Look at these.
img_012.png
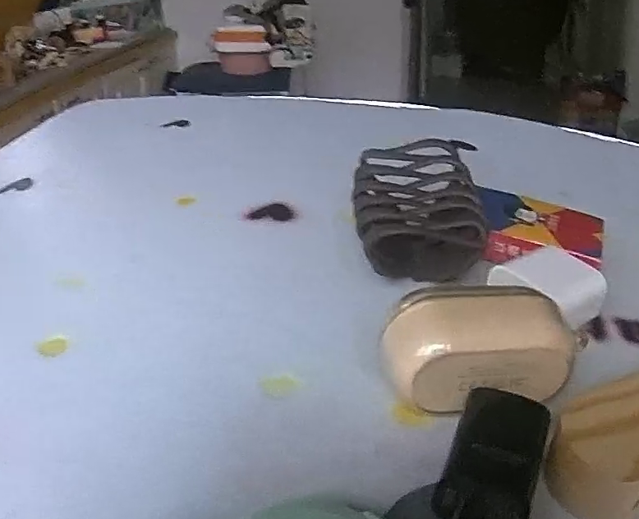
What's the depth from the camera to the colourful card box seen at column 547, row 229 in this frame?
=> 313 mm
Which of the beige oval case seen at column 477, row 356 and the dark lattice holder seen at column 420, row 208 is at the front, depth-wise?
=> the beige oval case
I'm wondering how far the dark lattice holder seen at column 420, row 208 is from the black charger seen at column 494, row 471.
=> 136 mm
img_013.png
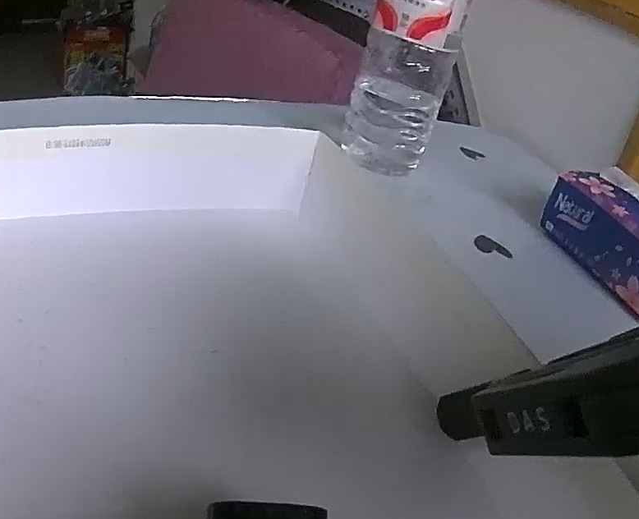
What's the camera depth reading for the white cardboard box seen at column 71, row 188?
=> 295 mm
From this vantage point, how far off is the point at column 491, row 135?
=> 629 mm
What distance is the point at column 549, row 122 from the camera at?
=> 605 mm
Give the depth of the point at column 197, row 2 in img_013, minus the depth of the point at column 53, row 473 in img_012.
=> 879 mm
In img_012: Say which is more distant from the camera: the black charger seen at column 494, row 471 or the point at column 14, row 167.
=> the point at column 14, row 167
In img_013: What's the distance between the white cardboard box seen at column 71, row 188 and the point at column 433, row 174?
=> 281 mm
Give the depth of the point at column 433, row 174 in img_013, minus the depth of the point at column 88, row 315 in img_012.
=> 203 mm
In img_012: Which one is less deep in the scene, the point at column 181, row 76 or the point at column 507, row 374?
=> the point at column 507, row 374
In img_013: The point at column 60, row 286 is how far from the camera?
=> 250 mm
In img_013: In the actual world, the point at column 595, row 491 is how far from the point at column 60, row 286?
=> 224 mm
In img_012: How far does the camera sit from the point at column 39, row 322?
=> 269 mm
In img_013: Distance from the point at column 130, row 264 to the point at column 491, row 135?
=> 466 mm
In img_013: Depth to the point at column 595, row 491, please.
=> 169 mm
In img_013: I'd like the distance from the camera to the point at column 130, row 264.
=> 274 mm
